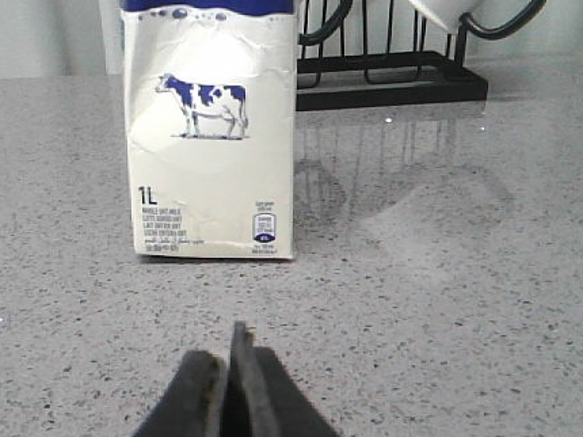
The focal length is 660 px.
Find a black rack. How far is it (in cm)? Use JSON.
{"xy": [411, 75], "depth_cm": 62.1}
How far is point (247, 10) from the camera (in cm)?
26.0
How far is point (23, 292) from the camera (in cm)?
29.7
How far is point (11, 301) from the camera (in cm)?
29.0
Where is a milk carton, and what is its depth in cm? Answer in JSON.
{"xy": [206, 10], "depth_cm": 26.3}
